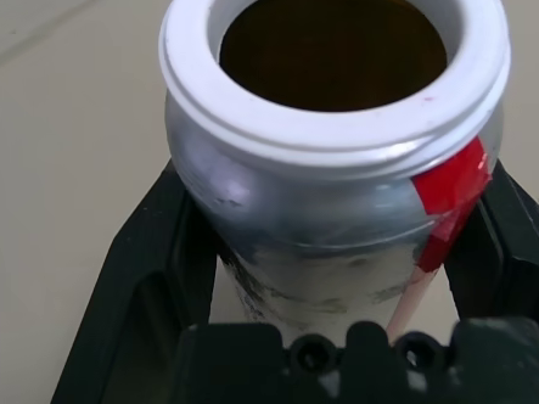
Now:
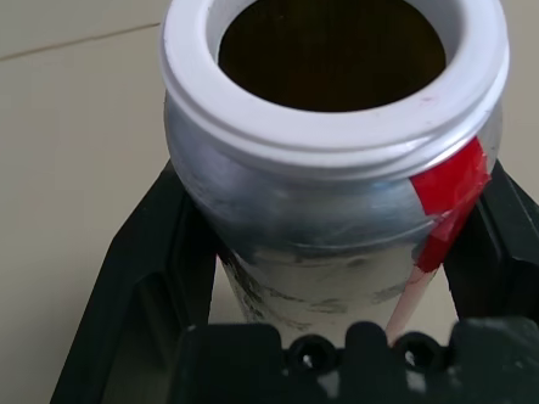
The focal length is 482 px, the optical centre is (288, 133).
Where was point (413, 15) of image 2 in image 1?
on the gripper
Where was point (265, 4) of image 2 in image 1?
on the gripper
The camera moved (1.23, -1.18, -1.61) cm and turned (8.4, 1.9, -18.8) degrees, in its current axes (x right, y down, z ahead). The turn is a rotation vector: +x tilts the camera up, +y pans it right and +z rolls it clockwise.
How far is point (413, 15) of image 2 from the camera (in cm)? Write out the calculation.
Same point in image 1: it moves with the camera, so can't triangulate
Depth: about 8.6 cm
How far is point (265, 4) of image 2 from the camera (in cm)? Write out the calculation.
Same point in image 1: it moves with the camera, so can't triangulate
Depth: about 9.1 cm
